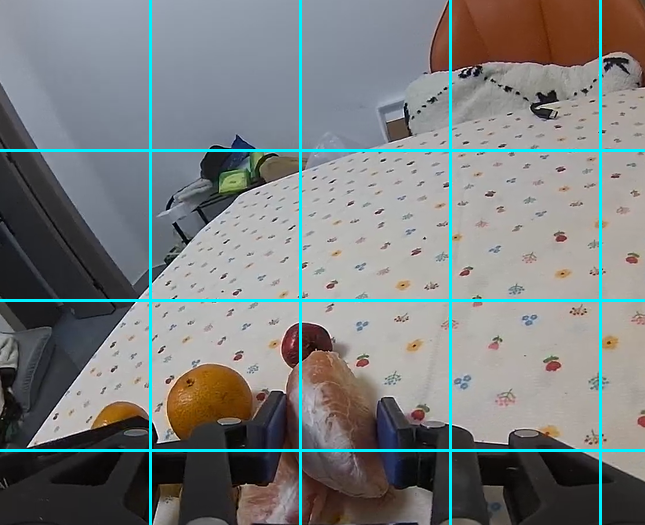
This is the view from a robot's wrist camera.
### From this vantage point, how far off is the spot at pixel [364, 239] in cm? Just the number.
30.4

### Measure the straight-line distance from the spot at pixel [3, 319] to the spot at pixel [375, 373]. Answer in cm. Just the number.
241.6

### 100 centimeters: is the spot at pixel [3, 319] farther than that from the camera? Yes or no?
Yes.

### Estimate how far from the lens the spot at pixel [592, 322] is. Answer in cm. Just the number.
15.4

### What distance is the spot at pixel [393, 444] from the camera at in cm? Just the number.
9.8

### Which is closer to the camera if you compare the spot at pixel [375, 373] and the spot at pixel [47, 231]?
spot at pixel [375, 373]

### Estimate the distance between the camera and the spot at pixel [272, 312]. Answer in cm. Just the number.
27.8

